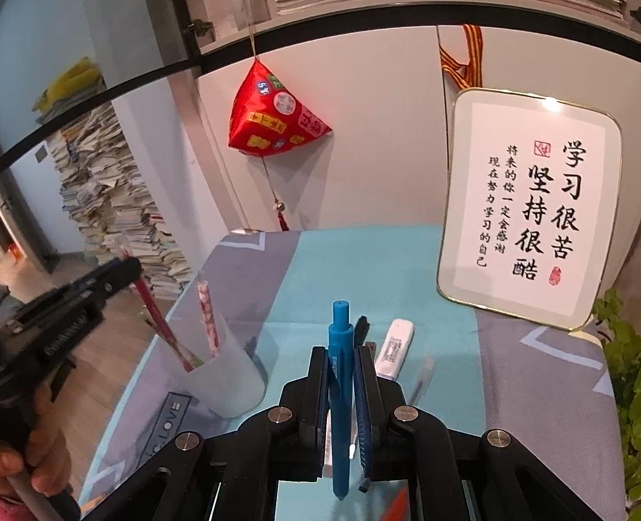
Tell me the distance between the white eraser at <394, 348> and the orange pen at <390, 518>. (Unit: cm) Close to 16.5 cm.
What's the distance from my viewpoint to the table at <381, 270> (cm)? Approximately 40.0 cm.
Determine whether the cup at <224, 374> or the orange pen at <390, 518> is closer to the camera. Looks like the orange pen.
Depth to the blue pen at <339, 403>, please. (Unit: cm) Roughly 11.8 cm.
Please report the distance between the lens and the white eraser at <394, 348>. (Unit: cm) Close to 28.5 cm.
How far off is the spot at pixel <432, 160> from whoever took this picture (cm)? Estimated at 56.3 cm.
